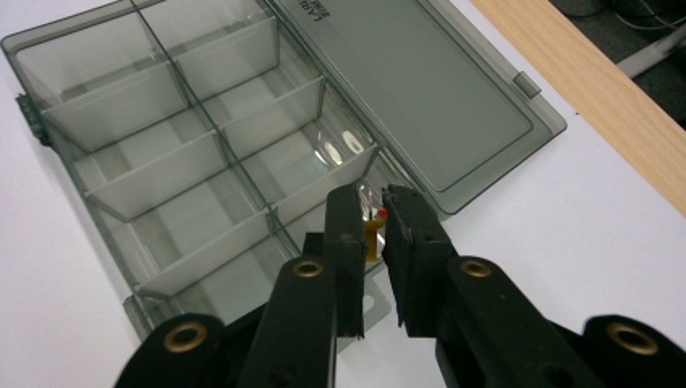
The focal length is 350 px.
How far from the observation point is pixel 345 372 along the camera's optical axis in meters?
0.176

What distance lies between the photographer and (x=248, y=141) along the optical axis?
195 millimetres

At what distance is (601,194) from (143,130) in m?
0.296

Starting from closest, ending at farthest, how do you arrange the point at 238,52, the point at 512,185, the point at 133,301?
the point at 133,301 < the point at 238,52 < the point at 512,185

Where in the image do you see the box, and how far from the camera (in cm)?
(164,162), 16.3 cm

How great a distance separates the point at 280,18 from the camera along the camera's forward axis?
20.0cm

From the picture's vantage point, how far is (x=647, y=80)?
1.220 m

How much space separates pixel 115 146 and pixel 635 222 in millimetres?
329

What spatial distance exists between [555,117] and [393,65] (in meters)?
0.117

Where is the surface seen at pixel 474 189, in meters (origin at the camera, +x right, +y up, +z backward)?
(0.082, 0.002, -0.218)

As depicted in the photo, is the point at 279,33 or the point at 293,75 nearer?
the point at 279,33

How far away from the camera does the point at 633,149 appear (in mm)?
273

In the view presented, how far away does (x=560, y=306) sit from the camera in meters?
0.204

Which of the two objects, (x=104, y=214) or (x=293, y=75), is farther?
(x=293, y=75)

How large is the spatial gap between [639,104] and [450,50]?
0.179m

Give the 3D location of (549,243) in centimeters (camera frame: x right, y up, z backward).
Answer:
(12.8, -3.1, -21.7)

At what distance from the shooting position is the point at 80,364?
6.40 inches

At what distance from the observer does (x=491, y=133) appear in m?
0.235
